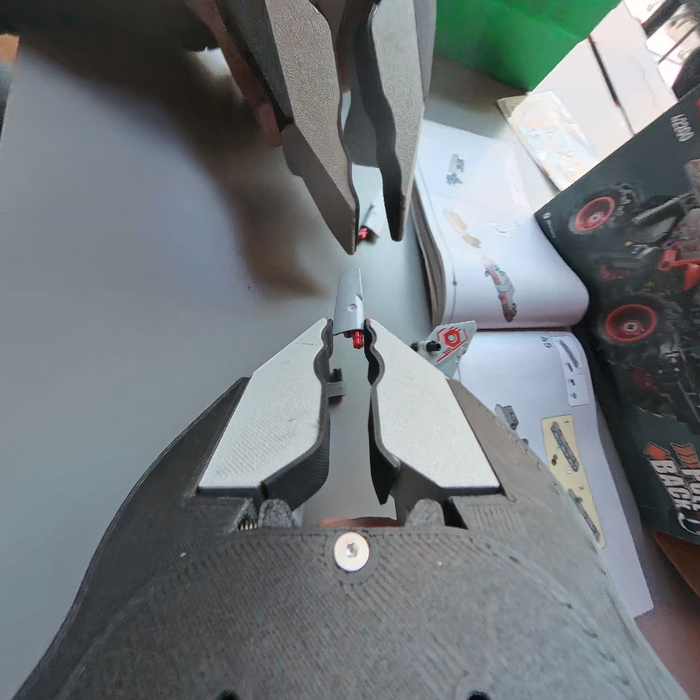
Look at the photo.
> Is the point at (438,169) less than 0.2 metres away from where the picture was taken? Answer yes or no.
No.
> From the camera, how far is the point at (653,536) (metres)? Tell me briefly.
In camera coordinates, the point at (653,536) has a depth of 0.209 metres.
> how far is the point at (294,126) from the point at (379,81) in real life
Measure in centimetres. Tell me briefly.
Between the point at (379,81) and the point at (294,126), the distance is 4.7 centimetres.
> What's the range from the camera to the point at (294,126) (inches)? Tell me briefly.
The depth of the point at (294,126) is 4.9 inches.
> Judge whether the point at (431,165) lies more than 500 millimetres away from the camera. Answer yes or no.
No.
